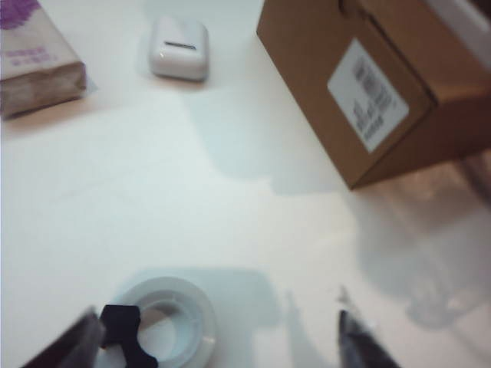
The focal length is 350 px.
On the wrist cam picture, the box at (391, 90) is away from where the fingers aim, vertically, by 33 mm up.
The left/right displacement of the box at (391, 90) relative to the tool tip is 83 mm right.
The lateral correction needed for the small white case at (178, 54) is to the left.
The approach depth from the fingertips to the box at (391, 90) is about 125 mm.
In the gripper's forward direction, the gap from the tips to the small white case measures 184 mm.
